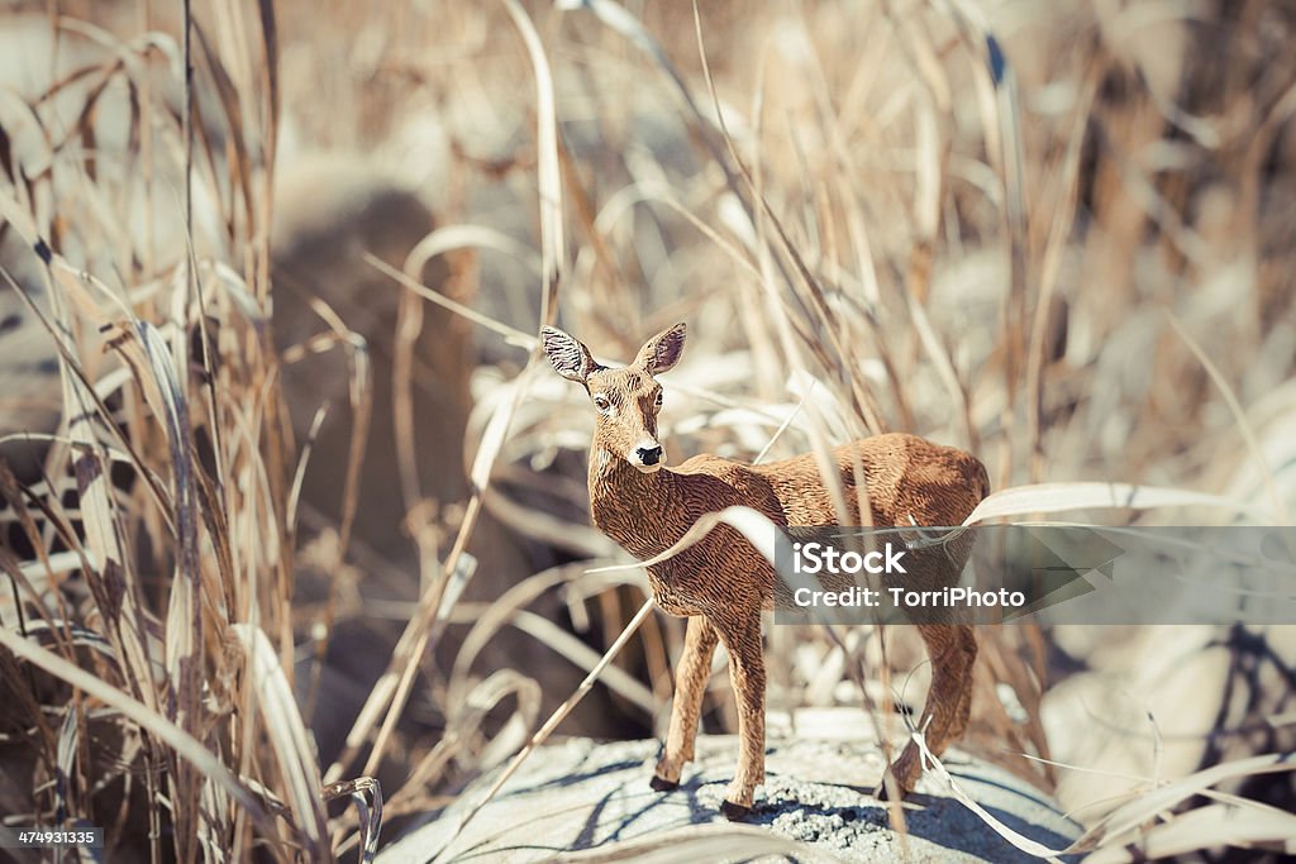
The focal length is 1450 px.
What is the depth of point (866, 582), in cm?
24.9
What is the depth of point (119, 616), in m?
0.267
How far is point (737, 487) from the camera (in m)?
0.252
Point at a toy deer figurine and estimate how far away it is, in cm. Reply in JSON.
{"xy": [737, 564], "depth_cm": 24.9}
